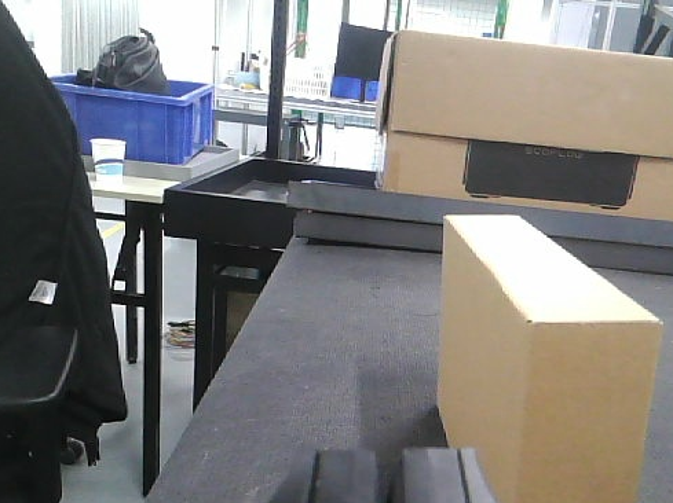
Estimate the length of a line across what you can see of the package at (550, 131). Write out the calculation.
Actual size ≈ 21.4 cm
Endpoints: (543, 205), (560, 47)
Size in pixels = √((560 − 543)² + (205 − 47)²) = 159 px
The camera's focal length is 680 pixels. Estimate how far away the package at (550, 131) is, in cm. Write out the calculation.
Depth = focal length × actual size / size in pixels = 680 × 21.4 / 159 = 91.5 cm
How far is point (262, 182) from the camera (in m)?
1.88
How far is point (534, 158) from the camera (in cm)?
96.9
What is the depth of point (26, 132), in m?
0.89
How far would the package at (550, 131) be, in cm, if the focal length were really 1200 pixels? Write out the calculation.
Depth = focal length × actual size / size in pixels = 1200 × 21.4 / 159 = 161.5 cm
